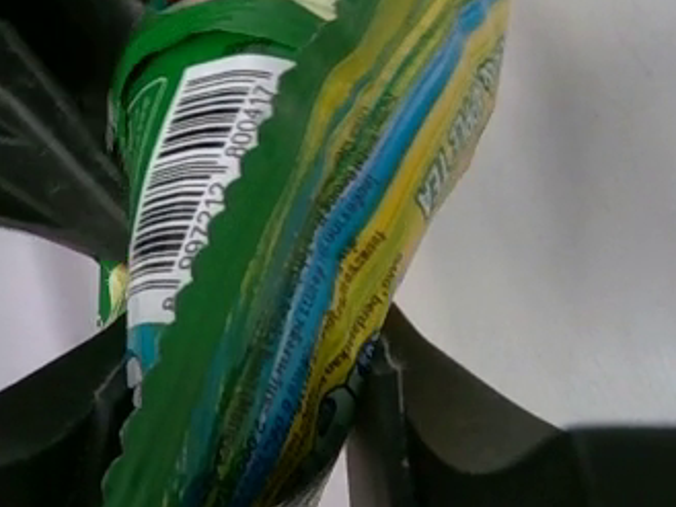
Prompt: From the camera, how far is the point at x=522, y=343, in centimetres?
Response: 29.4

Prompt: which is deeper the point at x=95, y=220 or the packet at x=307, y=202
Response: point at x=95, y=220

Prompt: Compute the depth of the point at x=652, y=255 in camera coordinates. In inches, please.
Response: 10.1

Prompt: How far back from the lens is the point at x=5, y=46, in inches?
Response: 6.0

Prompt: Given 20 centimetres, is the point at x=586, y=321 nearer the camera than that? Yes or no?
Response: no

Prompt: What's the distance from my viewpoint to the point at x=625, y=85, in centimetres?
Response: 25.8

